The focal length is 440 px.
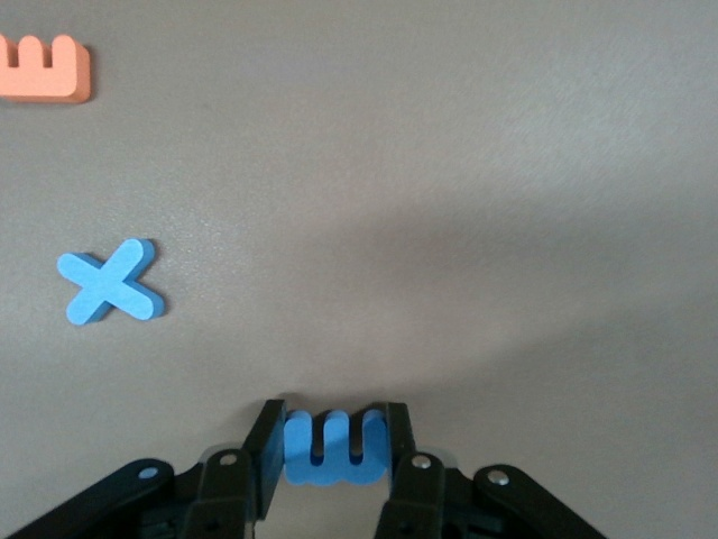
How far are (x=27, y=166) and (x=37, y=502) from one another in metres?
0.13

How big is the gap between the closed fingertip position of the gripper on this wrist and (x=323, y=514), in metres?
0.03

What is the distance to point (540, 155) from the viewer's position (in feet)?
0.52

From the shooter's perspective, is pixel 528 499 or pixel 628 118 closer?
pixel 528 499

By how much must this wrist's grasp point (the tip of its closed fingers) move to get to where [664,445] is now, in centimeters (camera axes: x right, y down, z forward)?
(12.6, 0.3, 0.1)

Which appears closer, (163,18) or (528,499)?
(528,499)

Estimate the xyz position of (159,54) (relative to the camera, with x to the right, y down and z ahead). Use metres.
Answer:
(-0.073, -0.079, 0.155)

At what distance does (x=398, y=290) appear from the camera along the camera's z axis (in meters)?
0.16

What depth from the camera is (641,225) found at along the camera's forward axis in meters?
0.16

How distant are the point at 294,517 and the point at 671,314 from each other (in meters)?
0.16

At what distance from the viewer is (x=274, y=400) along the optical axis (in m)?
0.16

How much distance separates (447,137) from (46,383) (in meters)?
0.17

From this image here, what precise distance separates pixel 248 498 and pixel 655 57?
0.19 metres

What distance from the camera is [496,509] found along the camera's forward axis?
0.331 ft

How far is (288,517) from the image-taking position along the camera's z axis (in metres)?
0.17

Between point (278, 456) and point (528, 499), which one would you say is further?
point (278, 456)

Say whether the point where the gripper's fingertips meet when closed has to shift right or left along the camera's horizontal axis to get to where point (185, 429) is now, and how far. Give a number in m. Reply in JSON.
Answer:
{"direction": "left", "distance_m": 0.056}

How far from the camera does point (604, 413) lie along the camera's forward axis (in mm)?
164

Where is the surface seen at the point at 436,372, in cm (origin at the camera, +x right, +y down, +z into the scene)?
(2.8, 3.7, 16.2)

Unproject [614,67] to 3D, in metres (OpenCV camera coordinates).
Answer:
(0.092, -0.075, 0.157)

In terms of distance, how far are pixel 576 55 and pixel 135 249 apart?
17.2 centimetres

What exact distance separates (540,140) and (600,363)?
0.283 feet

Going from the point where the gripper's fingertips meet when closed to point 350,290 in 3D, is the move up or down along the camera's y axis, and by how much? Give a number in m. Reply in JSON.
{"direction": "up", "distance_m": 0.056}

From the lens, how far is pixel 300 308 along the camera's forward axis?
0.16 metres

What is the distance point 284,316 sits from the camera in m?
0.16
